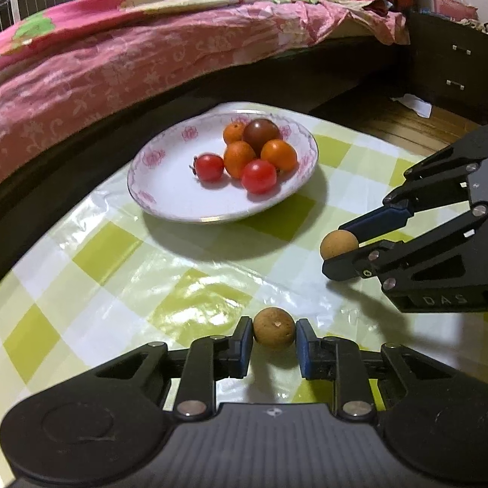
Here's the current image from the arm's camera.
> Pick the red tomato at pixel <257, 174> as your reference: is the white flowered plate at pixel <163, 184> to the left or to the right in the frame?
left
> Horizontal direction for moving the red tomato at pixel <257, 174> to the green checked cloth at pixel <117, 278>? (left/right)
left
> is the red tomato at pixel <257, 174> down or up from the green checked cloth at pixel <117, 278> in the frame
up
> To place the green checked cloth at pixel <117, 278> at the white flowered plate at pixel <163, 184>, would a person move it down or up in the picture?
up
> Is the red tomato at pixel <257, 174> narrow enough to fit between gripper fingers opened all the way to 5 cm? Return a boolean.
true
